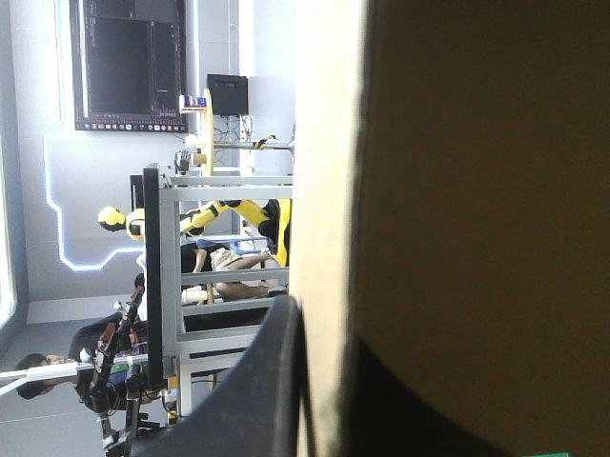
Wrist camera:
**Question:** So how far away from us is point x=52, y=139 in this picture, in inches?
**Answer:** About 201.0 in

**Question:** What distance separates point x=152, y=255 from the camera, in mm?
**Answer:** About 1822 mm

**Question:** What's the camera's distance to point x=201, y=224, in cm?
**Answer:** About 390.5 cm

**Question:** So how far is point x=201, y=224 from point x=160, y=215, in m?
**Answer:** About 2.095 m

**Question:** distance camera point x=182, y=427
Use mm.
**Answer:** About 66 mm

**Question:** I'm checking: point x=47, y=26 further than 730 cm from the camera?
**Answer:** Nope

